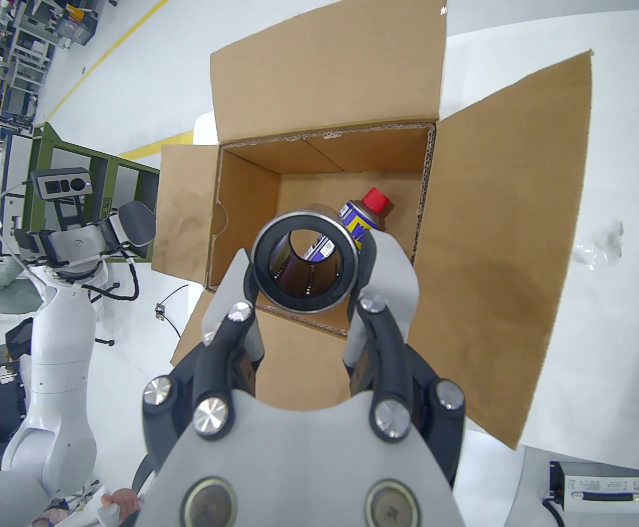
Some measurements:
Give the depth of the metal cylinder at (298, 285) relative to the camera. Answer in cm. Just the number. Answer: 12.4
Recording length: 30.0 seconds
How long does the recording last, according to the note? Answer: The recording lasts 30.0 seconds.
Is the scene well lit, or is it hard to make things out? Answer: The scene is brightly and fairly evenly lit, so the main objects are easy to make out.
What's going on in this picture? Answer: A two-fingered gripper is holding a hollow, dark-rimmed cylindrical part above an open cardboard box that has a can with a red cap in it, with a white robot arm off to the left.
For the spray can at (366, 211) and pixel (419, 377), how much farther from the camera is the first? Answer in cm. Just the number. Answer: 27.6
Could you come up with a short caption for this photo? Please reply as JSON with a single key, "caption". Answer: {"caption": "A robot gripper holds a ring-shaped part over an open cardboard box"}
